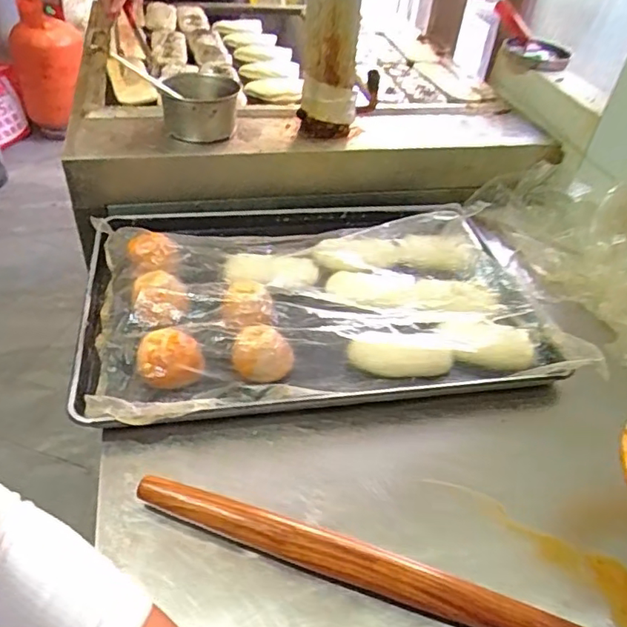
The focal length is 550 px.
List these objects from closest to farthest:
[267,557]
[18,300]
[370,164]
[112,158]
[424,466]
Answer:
[267,557]
[424,466]
[112,158]
[370,164]
[18,300]

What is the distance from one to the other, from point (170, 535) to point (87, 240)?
0.471 metres

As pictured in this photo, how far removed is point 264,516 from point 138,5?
3.525 ft

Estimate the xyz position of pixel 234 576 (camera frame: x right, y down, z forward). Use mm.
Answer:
(-70, 234, 489)

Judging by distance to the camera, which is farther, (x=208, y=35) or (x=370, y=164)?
(x=208, y=35)

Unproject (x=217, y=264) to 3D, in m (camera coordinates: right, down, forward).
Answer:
(-0.128, -0.065, 0.734)

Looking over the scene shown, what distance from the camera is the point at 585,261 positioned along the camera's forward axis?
85.3 centimetres

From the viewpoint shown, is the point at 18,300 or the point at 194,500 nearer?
the point at 194,500

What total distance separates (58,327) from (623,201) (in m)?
1.543

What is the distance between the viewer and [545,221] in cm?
96.9

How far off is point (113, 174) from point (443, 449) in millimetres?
610

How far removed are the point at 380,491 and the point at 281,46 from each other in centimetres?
96.8

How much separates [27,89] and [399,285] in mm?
2072

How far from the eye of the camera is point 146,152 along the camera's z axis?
81.5cm

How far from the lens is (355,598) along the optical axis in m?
0.480

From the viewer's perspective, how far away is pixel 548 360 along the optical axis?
69.4cm

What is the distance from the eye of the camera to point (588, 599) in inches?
19.58

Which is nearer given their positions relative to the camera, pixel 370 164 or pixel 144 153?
pixel 144 153

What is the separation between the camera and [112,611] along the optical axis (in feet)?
0.980

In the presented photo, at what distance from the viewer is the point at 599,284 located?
807 millimetres

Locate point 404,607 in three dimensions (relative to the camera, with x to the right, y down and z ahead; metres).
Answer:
(0.078, 0.253, 0.474)

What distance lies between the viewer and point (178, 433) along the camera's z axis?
1.961ft

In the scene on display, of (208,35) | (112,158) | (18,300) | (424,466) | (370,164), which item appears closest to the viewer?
(424,466)
